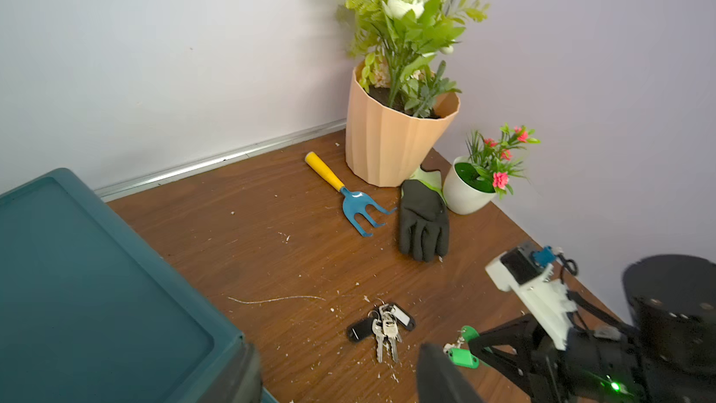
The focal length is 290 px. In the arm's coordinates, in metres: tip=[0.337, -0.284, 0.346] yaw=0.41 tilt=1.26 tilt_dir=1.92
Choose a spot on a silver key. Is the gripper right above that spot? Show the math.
Silver key: pixel (377, 325)
Going straight down, the gripper lands: below the picture
Offset right in the picture ~ 0.124 m
Offset up in the picture ~ 0.130 m
Picture right, in the arm's axes = (cos(yaw), sin(yaw)) = (cos(0.41), sin(0.41)) = (0.917, 0.399)
Picture up, in the arm's axes = (-sin(yaw), cos(yaw)) = (-0.399, 0.917)
Move = offset right * picture right + offset up * picture up = 0.124 * (0.917, 0.399) + 0.130 * (-0.399, 0.917) = (0.062, 0.169) m
New position = tip + move = (0.337, -0.284) + (0.062, 0.169) = (0.399, -0.115) m
Distance to move = sqrt(0.062**2 + 0.169**2) = 0.180 m
Lined up (within 0.02 m)? 0.180 >= 0.02, so no
